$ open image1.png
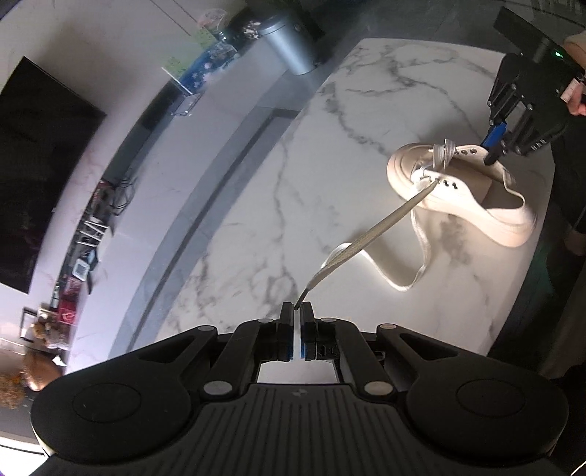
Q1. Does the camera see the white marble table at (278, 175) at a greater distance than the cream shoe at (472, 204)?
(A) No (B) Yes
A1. B

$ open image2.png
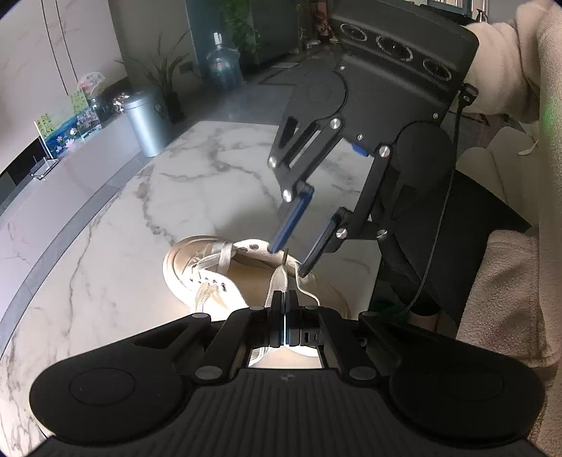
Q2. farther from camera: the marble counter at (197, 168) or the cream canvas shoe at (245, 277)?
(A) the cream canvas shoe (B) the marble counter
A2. B

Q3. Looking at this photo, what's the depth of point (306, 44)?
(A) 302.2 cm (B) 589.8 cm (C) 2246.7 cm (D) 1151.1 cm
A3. A

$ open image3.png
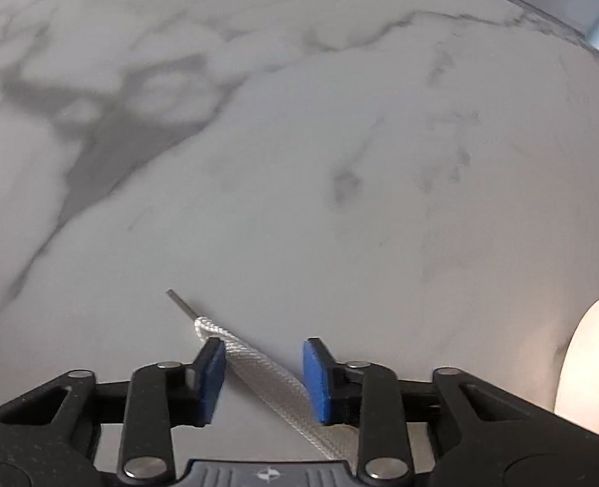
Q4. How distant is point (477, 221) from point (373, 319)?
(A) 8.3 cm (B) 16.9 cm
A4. A

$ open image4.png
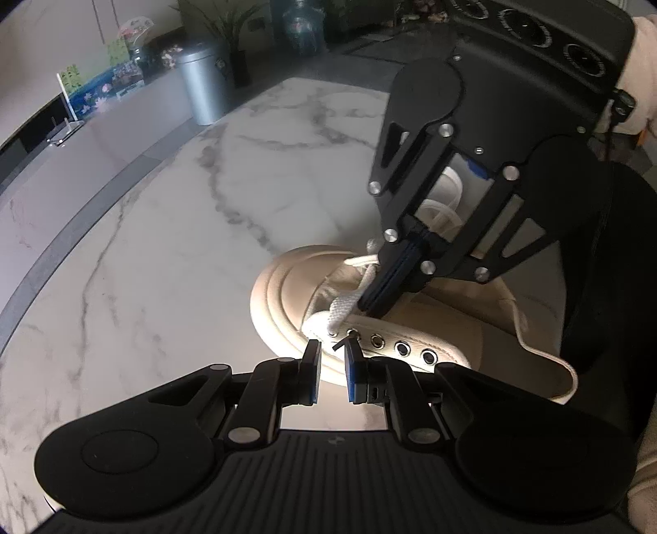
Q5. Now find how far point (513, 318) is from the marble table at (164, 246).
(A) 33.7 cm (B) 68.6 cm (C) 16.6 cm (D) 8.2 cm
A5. A

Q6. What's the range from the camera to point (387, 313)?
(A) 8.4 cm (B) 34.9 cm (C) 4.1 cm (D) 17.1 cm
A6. D

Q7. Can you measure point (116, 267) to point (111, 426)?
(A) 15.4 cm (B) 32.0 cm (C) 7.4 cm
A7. B

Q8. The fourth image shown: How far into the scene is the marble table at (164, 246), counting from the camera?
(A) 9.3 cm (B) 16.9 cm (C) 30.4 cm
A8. C

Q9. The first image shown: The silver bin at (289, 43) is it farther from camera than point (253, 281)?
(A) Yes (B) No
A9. A

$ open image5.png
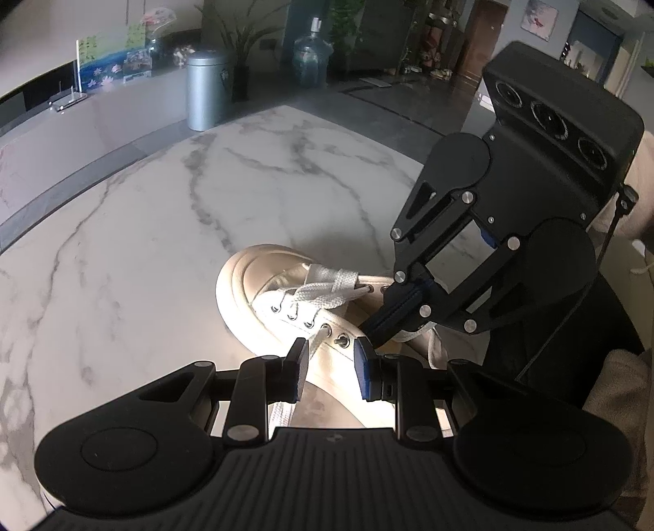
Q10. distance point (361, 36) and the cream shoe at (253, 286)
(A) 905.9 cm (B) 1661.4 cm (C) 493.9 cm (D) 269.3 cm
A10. D

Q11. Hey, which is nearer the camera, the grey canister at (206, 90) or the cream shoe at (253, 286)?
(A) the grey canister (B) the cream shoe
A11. B

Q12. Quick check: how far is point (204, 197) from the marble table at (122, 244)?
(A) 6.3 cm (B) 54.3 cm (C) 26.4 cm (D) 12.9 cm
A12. D

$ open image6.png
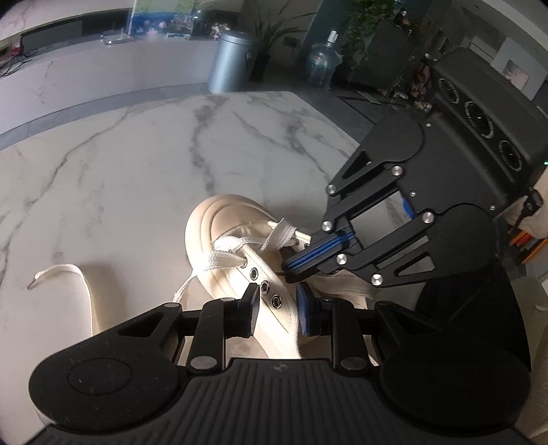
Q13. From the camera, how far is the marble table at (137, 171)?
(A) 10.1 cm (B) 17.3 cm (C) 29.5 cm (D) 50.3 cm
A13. C

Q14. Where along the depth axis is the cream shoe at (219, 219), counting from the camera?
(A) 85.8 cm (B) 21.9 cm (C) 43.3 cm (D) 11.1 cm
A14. B

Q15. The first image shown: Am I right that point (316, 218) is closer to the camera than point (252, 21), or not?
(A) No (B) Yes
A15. B

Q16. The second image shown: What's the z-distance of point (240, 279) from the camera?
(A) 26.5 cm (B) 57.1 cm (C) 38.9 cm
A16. A

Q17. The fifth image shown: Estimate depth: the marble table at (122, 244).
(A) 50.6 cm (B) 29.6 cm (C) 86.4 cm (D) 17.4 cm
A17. B

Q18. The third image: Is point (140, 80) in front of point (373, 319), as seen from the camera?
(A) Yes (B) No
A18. B

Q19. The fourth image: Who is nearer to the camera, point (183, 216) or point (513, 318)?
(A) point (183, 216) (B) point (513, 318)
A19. B

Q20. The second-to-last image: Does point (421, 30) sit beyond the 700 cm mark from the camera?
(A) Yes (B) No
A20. B

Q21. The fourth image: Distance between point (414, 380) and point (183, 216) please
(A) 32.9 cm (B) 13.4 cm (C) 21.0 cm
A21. A

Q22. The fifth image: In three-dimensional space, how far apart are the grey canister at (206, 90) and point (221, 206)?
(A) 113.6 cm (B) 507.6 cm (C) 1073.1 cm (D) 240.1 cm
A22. A

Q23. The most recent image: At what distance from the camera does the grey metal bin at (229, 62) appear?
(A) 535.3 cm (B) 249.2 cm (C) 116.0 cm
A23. C

